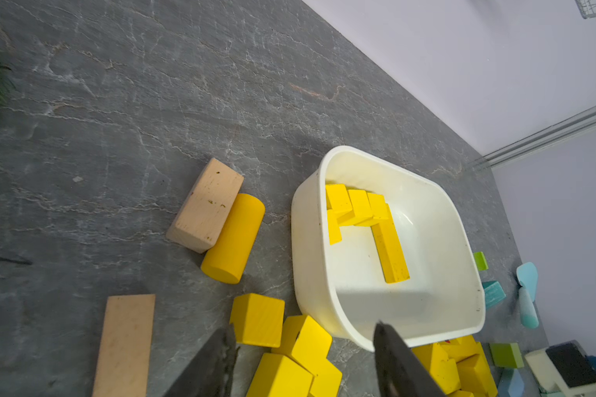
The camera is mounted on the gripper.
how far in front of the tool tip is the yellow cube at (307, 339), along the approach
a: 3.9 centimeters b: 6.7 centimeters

b

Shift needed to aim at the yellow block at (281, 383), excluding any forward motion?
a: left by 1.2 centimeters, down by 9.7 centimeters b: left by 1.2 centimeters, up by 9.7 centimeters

a

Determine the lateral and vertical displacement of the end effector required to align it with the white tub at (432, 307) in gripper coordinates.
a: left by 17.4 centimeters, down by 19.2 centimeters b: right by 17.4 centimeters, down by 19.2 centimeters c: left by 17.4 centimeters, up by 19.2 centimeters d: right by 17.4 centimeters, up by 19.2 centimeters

b

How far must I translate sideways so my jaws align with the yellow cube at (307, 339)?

Right by 0.7 centimeters

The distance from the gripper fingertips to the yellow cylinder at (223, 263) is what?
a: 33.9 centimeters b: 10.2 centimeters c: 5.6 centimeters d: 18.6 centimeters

b

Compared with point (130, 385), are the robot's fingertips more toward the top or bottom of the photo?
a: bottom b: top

b

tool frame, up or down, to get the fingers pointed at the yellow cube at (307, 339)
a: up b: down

b

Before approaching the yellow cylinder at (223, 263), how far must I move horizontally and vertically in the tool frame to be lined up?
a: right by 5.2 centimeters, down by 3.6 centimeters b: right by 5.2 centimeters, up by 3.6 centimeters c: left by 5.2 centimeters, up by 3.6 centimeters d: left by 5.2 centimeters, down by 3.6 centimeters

d

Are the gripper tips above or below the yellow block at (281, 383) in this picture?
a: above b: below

a

